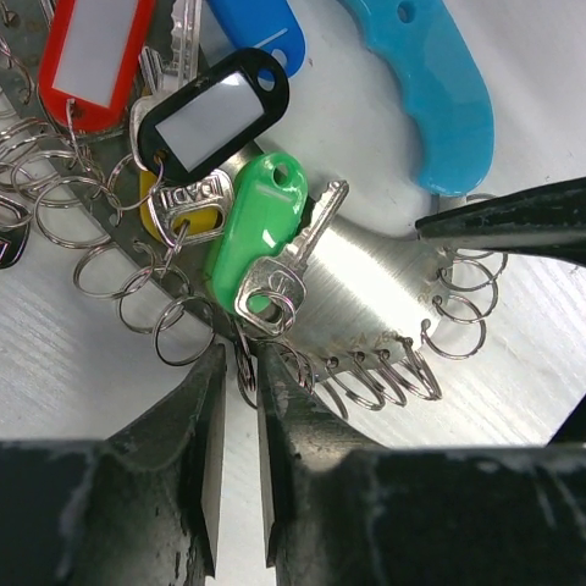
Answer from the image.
1. On a slide of this picture viewed from its reverse side, which way from the green tag at pixel (270, 189) is the blue handle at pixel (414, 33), right or left?
left
2. In a horizontally flipped copy of this photo, is the blue handle to the left or right of the green tag at pixel (270, 189)?
left
